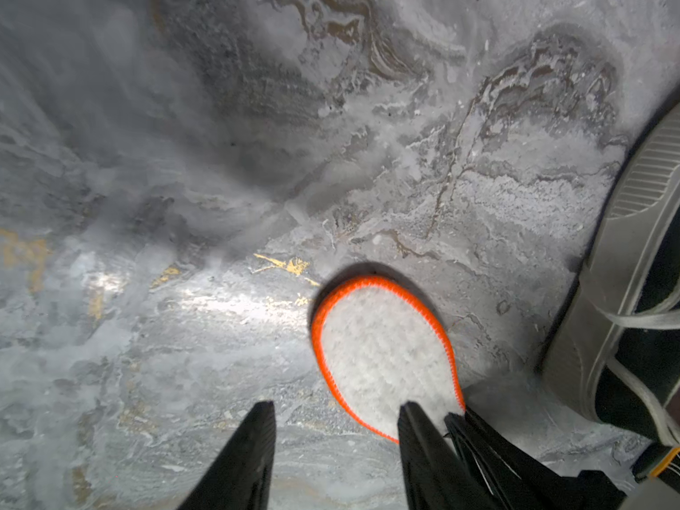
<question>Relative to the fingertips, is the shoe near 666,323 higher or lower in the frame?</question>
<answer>higher</answer>
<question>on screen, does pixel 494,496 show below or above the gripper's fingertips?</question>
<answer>below</answer>
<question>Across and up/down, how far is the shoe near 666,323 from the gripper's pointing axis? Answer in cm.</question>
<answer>19.7cm right, 2.8cm down</answer>
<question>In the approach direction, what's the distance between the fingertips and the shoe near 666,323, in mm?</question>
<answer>about 79mm</answer>
